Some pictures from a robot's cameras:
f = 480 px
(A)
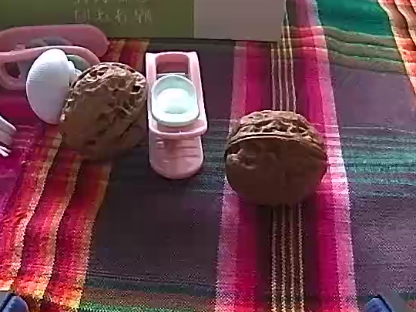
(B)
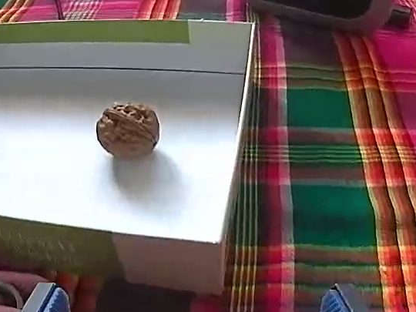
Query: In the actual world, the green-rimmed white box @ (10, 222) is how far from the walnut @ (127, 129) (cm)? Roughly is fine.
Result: 7
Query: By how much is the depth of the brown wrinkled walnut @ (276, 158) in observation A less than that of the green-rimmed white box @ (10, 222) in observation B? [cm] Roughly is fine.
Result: 4
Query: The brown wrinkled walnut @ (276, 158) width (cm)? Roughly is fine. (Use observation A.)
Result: 3
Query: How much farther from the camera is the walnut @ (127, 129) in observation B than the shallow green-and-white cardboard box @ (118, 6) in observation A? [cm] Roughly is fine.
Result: 3
